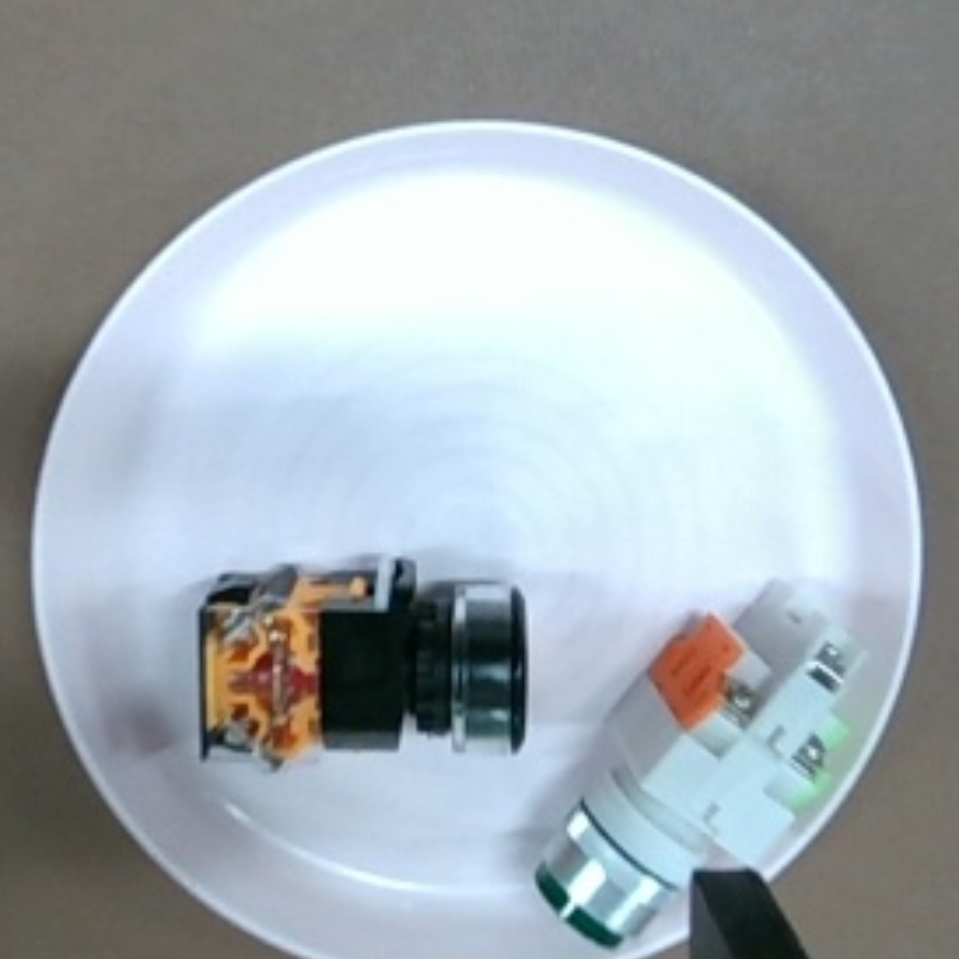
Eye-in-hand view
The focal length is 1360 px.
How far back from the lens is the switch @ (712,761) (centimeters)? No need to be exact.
27 centimeters
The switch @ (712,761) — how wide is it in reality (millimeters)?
41 millimeters
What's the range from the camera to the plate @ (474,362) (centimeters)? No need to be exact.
29 centimeters
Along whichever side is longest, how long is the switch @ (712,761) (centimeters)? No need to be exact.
8 centimeters
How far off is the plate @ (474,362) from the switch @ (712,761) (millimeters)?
95 millimeters
